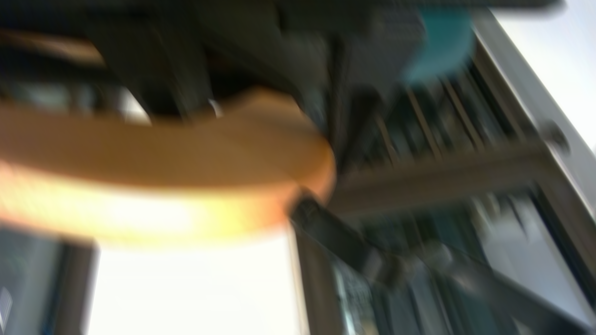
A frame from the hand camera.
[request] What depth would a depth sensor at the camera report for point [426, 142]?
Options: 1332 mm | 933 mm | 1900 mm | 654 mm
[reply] 933 mm
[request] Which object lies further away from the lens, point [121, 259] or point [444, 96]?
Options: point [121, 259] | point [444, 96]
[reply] point [444, 96]
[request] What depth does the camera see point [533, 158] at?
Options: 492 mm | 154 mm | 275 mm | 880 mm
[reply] 880 mm
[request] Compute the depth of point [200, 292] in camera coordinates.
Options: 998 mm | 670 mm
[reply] 670 mm
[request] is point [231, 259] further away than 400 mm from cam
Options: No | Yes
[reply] Yes
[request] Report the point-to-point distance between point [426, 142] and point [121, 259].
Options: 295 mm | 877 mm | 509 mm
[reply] 877 mm
